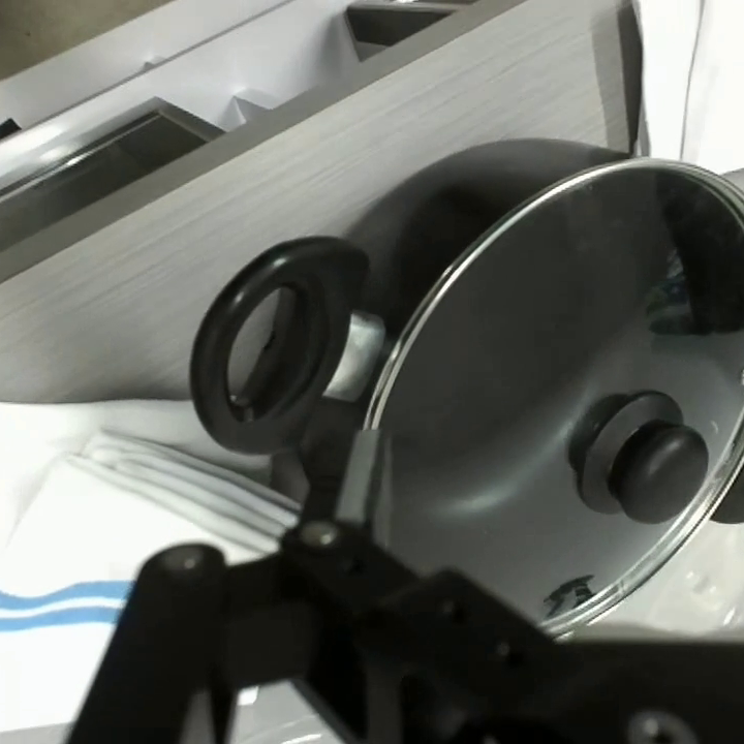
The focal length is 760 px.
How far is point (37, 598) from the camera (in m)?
0.341
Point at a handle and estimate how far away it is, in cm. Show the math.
Position in the image: (311, 267)
Edge pixels: (220, 443), (323, 236)
Apparent span = √((323 - 220)² + (443 - 236)²) = 231 px
Actual span ≈ 8.0 cm
Distance from the camera = focal length × actual span / apparent span = 760 × 8.0 / 231 = 26.3 cm
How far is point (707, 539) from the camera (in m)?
0.642
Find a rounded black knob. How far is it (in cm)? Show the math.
Position in the image: (660, 466)
Edge pixels: (634, 520), (681, 425)
Apparent span = √((681 - 634)² + (520 - 425)²) = 106 px
Actual span ≈ 4.8 cm
Distance from the camera = focal length × actual span / apparent span = 760 × 4.8 / 106 = 34.4 cm
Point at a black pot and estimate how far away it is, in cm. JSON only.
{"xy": [563, 265], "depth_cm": 31.0}
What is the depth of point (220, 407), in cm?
25.5
